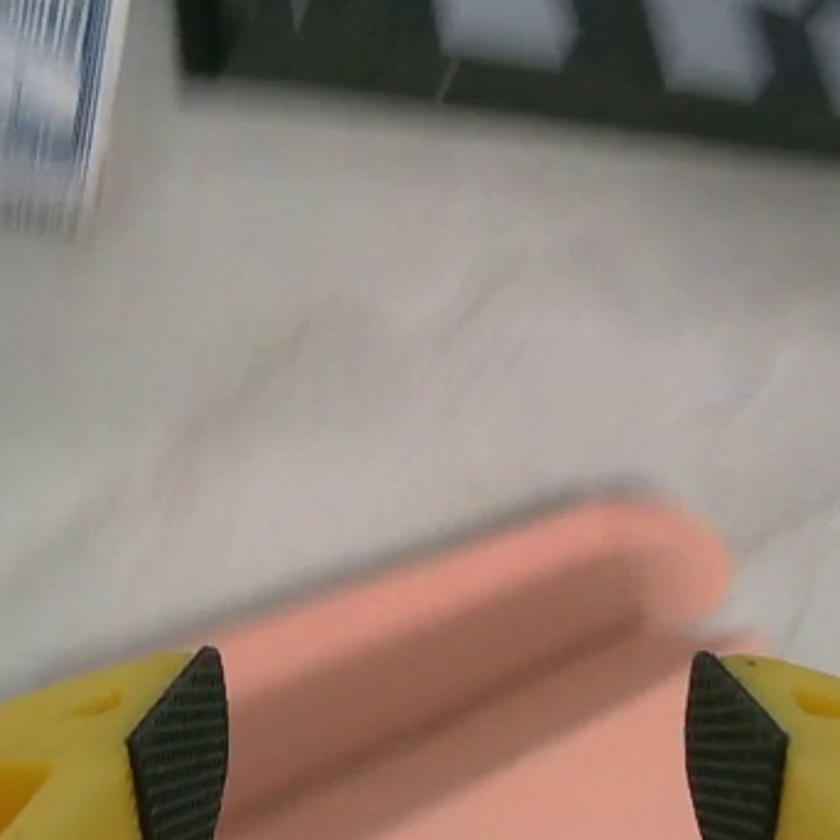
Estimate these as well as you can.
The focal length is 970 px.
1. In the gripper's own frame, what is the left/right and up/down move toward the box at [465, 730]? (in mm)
right by 3 millimeters and down by 105 millimeters
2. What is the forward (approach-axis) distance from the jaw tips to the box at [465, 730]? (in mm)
91 millimeters
